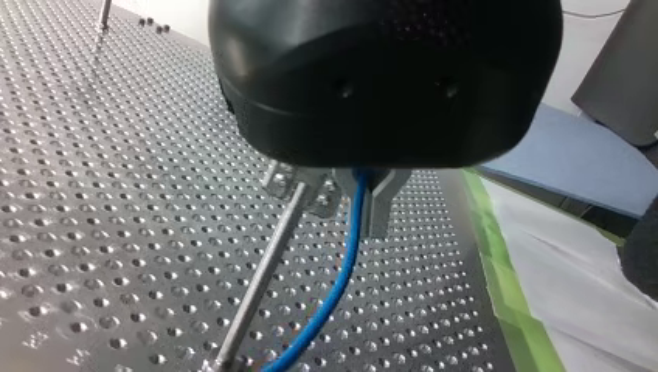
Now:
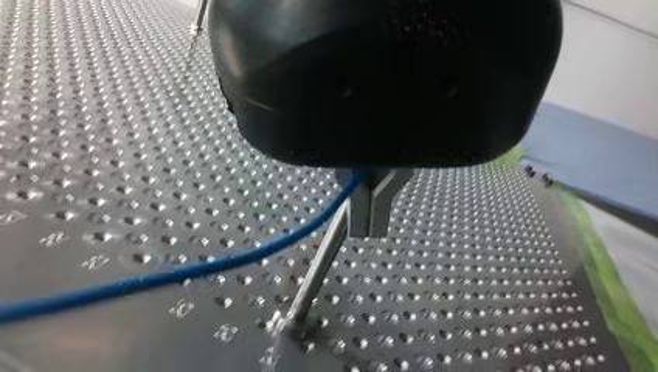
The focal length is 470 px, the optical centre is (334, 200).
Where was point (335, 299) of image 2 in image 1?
[259, 335]
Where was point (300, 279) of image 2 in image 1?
[226, 321]
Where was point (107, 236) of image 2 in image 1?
[41, 309]
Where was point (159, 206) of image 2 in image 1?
[85, 265]
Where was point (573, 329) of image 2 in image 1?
[463, 321]
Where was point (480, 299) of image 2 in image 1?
[386, 308]
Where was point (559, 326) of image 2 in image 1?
[452, 321]
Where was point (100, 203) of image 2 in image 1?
[28, 272]
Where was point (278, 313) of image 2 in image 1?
[206, 363]
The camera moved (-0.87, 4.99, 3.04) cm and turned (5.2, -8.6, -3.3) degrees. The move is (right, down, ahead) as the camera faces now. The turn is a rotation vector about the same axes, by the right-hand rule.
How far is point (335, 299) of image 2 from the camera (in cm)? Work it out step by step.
Same point in image 1: (259, 335)
Lens distortion: small
With the camera's turn undone = (259, 335) rotated by (-5.2, 8.6, 3.3) degrees = (320, 378)
Disparity in y = 378 − 299 = 79 px
Pixels from centre = 378 − 200 = 178 px
Depth = (focal length × move down − pixels from centre × move ahead) ÷ disparity = (470 × 4.99 − 178 × 3.04) ÷ 79 = (2345.3 − 541.12) ÷ 79 = 1804.18 ÷ 79 = 22.8 cm
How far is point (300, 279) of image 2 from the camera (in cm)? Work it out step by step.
Same point in image 1: (226, 321)
Lens distortion: small
With the camera's turn undone = (226, 321) rotated by (-5.2, 8.6, 3.3) degrees = (288, 360)
Disparity in y = 360 − 279 = 81 px
Pixels from centre = 360 − 200 = 160 px
Depth = (focal length × move down − pixels from centre × move ahead) ÷ disparity = (470 × 4.99 − 160 × 3.04) ÷ 81 = (2345.3 − 486.4) ÷ 81 = 1858.9 ÷ 81 = 22.9 cm
